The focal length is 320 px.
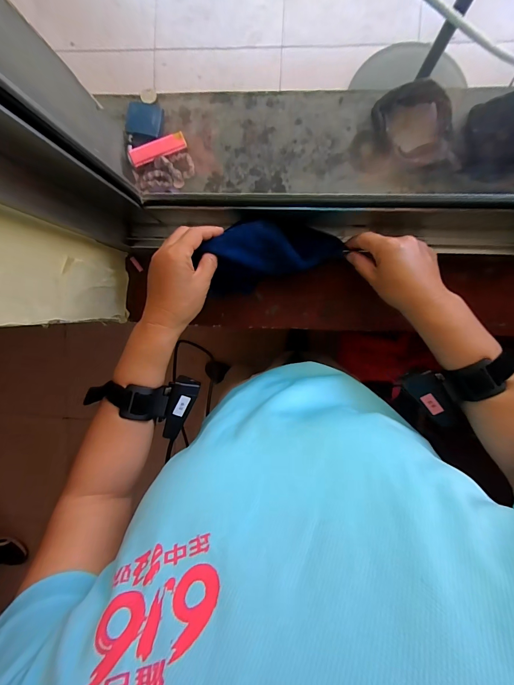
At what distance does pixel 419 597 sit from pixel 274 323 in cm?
36.4

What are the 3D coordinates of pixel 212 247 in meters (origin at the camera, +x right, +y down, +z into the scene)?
(-0.052, -0.111, 0.376)

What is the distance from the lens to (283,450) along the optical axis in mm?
245

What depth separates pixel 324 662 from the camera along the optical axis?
0.138 metres

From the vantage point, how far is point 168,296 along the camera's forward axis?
0.343 metres

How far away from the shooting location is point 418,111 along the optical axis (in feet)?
1.402

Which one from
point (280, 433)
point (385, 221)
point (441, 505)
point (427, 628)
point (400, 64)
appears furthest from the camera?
point (400, 64)

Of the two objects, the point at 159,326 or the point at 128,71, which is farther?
the point at 128,71

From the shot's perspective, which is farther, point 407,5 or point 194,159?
point 407,5

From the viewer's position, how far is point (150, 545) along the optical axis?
206mm

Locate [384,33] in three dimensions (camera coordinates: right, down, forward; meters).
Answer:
(0.454, -1.097, 1.145)

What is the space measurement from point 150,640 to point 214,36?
1589 mm

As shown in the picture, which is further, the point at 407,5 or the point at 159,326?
the point at 407,5

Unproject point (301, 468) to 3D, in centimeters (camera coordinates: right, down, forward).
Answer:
(3.1, 8.8, 22.7)

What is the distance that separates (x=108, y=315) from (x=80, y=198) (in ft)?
0.505

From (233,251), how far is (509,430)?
1.127 feet

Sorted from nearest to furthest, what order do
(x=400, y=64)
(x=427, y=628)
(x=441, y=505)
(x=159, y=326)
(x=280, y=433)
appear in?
(x=427, y=628) → (x=441, y=505) → (x=280, y=433) → (x=159, y=326) → (x=400, y=64)

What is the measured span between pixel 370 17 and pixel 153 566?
5.448 feet

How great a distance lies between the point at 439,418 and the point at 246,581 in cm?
29.7

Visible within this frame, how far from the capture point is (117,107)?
44.8 centimetres

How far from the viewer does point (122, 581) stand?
19.2 centimetres

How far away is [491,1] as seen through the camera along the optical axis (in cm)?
106.4

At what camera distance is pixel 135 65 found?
115.4 centimetres
